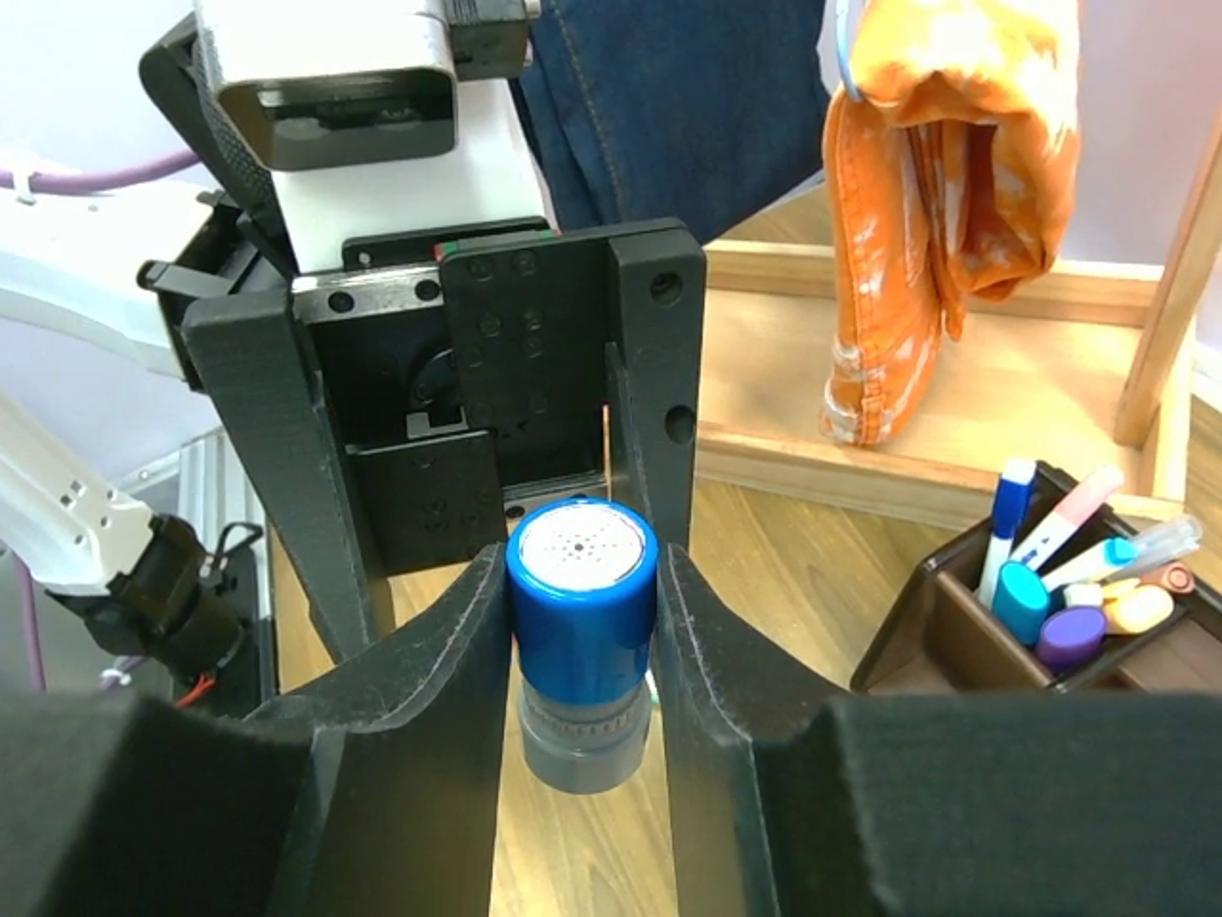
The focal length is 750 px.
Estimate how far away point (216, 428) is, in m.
0.813
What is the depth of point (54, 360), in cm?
70.3
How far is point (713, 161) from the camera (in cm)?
47.0
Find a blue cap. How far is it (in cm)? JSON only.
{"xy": [1020, 602], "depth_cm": 31.7}
